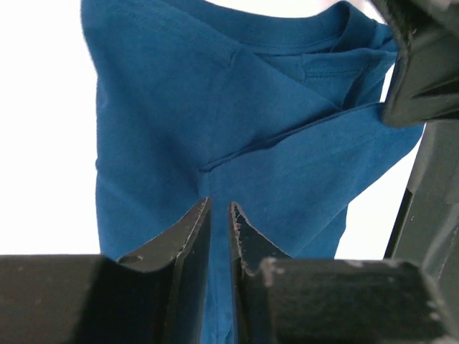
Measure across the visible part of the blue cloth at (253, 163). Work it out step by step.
Real span ≈ 21.1 cm
Edge pixels: (98, 176), (407, 152)
Span in pixels = √((407 − 98)² + (176 − 152)²) = 310 px
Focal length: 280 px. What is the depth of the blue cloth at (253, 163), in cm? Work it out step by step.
Distance = focal length × real span ÷ span in pixels = 280 × 21.1 ÷ 310 = 19.1 cm
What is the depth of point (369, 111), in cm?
18.0
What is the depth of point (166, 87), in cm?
17.8
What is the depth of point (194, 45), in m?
0.179
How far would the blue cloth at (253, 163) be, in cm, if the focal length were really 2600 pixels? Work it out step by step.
Distance = focal length × real span ÷ span in pixels = 2600 × 21.1 ÷ 310 = 177.0 cm
